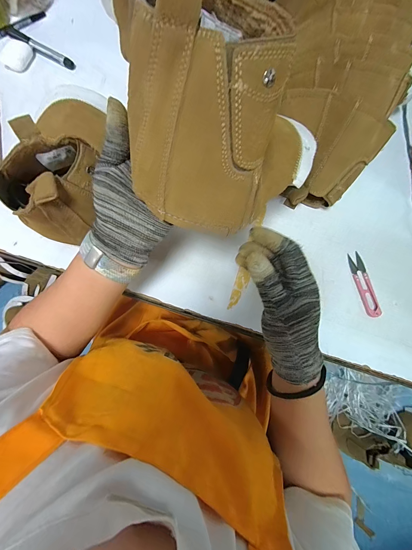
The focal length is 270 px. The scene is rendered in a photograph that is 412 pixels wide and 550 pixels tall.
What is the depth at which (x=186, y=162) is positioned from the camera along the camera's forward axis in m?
0.19

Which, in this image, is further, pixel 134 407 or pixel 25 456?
pixel 134 407

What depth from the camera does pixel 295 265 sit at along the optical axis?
273 millimetres

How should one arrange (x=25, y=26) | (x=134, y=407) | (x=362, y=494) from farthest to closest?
1. (x=362, y=494)
2. (x=25, y=26)
3. (x=134, y=407)

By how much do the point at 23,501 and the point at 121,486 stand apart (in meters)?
0.06

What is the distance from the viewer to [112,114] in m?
0.23

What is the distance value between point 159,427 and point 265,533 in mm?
107

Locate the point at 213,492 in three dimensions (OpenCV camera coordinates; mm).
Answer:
(5, 165, 204)

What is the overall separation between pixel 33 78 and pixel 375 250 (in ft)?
2.20

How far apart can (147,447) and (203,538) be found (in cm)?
6.8

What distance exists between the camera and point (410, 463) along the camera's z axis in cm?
95.9

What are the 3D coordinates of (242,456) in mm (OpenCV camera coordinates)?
(33, 165, 244)

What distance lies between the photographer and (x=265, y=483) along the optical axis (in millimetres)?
238

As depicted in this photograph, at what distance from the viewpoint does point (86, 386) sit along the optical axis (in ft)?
0.82

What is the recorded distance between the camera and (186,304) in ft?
1.34

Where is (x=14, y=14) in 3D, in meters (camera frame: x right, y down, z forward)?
(-0.359, -0.490, 0.506)

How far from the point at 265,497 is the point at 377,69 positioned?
1.625 ft

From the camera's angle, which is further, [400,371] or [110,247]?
[400,371]

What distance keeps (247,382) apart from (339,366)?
0.76m

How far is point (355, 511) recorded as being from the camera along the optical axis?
3.507ft

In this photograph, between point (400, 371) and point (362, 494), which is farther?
point (362, 494)

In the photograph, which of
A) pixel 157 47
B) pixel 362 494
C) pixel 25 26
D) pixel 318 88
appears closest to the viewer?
pixel 157 47

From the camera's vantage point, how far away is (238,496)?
209 mm
